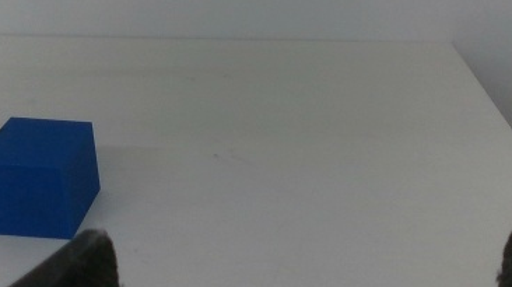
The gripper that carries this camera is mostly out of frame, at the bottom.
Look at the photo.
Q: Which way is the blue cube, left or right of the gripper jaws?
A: left
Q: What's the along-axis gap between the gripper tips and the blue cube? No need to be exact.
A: 214 millimeters
